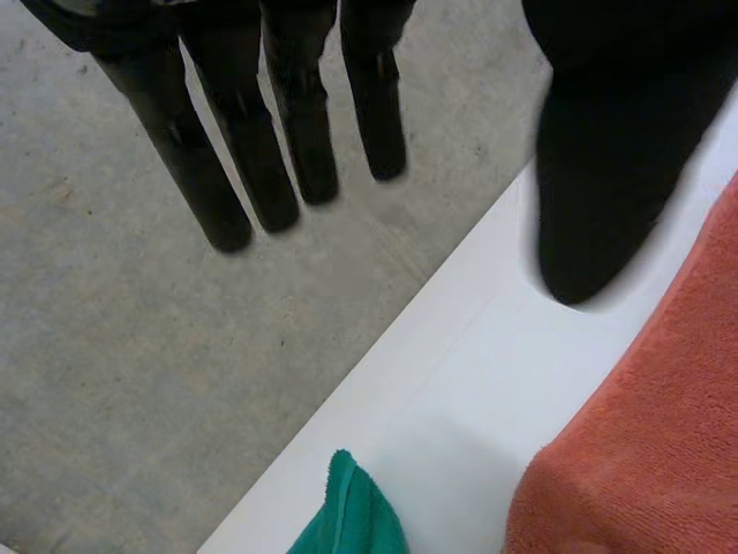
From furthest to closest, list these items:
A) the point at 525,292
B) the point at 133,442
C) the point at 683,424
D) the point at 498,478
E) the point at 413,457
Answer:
1. the point at 133,442
2. the point at 525,292
3. the point at 413,457
4. the point at 498,478
5. the point at 683,424

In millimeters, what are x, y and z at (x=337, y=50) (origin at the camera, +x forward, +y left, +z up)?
(616, 45, 316)

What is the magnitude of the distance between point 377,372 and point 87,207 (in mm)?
394

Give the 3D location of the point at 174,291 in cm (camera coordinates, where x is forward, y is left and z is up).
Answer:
(55.3, 24.0, -1.3)

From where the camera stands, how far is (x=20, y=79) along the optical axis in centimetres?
48.8

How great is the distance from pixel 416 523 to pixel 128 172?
48.5cm

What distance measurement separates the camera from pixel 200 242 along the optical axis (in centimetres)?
56.3

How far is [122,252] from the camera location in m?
0.531

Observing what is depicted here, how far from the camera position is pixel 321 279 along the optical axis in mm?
622

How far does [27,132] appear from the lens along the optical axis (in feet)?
1.615

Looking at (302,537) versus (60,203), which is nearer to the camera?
(302,537)

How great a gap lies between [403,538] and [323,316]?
0.339 m

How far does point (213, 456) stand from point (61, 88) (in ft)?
1.543

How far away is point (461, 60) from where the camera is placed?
0.693 m

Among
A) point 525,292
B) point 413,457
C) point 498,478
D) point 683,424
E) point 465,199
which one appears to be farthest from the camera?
point 465,199

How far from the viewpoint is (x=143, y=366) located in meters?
0.543

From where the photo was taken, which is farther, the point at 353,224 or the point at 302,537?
the point at 353,224

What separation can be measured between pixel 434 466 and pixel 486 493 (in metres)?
0.062

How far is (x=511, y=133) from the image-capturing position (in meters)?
0.732

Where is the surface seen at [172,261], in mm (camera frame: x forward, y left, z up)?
(551, 242, 24)

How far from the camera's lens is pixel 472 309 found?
517 mm

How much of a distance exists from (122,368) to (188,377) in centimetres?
7.5

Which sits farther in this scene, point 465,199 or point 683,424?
point 465,199
